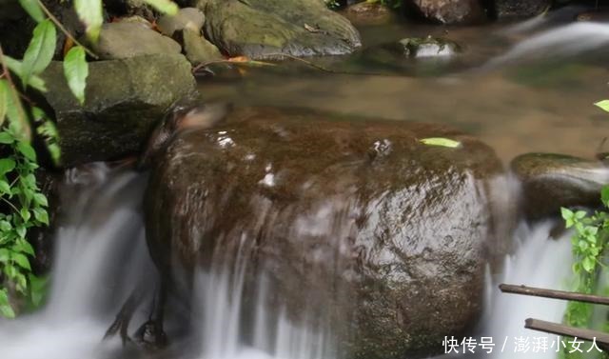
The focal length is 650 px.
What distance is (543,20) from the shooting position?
305 inches

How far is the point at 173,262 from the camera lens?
3668 millimetres

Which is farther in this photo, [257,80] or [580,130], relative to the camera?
[257,80]

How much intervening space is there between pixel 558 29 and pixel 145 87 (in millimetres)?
4983

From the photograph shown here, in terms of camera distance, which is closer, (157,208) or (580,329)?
(580,329)

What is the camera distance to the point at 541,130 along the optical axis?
4.35 m

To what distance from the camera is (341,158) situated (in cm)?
369

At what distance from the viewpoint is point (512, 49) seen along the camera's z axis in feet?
21.6

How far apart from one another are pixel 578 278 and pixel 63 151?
318 centimetres

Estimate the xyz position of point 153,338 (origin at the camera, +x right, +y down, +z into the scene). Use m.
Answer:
(-0.89, 0.94, 3.84)

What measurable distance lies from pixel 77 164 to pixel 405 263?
234 centimetres

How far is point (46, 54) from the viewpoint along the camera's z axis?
54.4 inches

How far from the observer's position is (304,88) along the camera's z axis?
214 inches

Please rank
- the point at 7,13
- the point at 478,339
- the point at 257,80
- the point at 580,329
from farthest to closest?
the point at 257,80, the point at 7,13, the point at 478,339, the point at 580,329

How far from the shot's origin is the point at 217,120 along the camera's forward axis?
4305 mm

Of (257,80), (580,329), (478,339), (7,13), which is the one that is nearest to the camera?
(580,329)

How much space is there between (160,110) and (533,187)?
2.45 m

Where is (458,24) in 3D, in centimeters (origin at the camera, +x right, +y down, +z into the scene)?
(184, -185, 775)

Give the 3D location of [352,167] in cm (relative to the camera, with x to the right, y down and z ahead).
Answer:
(27, -7, 360)

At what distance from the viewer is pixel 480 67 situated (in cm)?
602

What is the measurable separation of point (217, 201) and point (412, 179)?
1070 mm

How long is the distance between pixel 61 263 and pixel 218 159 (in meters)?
1.31

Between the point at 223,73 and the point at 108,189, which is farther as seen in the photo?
the point at 223,73
